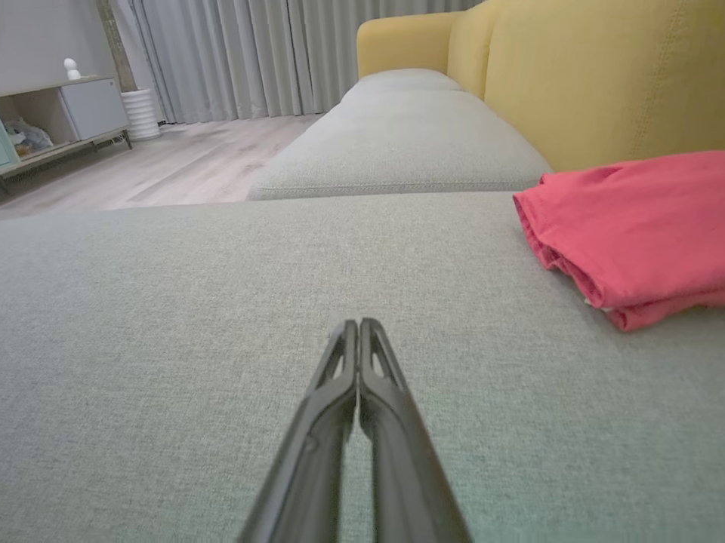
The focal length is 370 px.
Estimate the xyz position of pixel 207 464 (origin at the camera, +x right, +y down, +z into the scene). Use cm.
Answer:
(-7.1, 8.8, 16.1)

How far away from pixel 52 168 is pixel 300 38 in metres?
2.177

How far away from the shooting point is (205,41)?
3.342 meters

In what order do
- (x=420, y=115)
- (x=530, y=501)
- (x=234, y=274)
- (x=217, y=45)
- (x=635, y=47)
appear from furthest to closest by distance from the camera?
(x=217, y=45) > (x=420, y=115) > (x=635, y=47) > (x=234, y=274) > (x=530, y=501)

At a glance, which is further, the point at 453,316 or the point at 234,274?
the point at 234,274

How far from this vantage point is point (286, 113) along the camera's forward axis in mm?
3570

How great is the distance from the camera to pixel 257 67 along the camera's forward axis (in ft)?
11.182

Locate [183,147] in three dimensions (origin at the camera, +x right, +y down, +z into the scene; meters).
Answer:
(-1.279, -0.884, 2.688)

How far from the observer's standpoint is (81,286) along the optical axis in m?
0.288

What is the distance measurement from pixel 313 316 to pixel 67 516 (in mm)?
153

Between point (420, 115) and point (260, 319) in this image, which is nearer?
point (260, 319)

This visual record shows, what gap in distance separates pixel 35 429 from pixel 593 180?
0.397 m

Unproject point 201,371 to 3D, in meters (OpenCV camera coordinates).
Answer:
(-0.091, 0.056, 0.203)

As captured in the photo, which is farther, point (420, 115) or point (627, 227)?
point (420, 115)

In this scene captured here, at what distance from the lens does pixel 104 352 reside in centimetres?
22.1

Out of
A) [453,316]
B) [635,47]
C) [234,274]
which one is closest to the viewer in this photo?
[453,316]

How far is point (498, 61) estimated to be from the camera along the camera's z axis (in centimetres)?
127.4

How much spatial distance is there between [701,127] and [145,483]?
2.303 feet

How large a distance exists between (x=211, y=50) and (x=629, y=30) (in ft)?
12.095

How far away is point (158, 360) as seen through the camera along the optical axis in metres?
0.212

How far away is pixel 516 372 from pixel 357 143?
24.25 inches

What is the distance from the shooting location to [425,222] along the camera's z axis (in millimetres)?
351

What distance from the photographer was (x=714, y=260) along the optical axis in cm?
20.8
